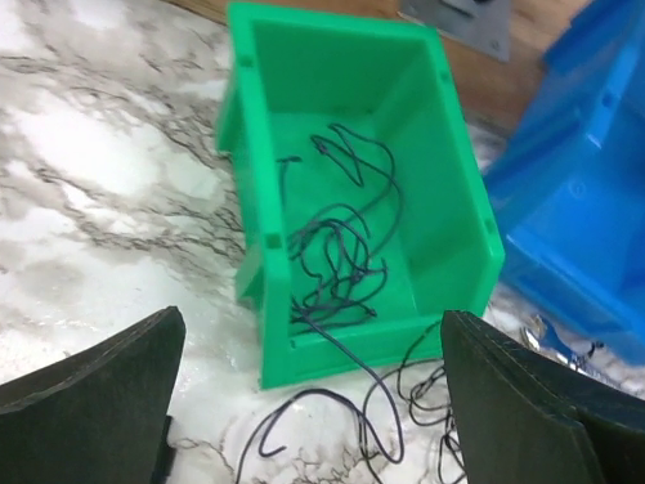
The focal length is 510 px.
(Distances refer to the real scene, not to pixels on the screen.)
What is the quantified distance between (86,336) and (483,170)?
0.28m

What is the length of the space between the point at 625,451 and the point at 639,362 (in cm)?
31.7

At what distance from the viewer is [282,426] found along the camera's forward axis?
0.26 metres

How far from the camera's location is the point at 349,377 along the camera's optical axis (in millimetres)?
281

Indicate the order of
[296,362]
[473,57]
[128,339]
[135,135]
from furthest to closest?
[473,57] > [135,135] > [296,362] > [128,339]

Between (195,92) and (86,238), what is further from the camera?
(195,92)

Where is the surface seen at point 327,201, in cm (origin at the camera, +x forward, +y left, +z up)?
(31.1, -0.3, 2.5)

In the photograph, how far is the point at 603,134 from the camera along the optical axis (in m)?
0.25

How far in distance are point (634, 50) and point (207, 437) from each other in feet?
1.00

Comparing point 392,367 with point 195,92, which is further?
point 195,92

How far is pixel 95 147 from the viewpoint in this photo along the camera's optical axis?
280mm

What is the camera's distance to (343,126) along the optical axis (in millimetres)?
311

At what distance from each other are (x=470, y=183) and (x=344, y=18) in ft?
0.35

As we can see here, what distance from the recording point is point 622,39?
281mm

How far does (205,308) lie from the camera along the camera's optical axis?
26.9 centimetres

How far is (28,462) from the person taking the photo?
7.1cm

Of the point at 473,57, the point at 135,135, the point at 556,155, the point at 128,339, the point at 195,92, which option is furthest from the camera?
the point at 473,57

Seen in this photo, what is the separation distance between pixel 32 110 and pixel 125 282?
0.11 metres

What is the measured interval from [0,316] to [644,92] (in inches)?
18.67

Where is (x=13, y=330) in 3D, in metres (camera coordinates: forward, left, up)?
(0.236, 0.144, -0.041)

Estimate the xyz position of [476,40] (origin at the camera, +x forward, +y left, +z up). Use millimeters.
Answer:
(397, -121, 158)

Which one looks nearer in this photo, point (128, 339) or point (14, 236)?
point (128, 339)

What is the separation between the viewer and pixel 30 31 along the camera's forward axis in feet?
0.95
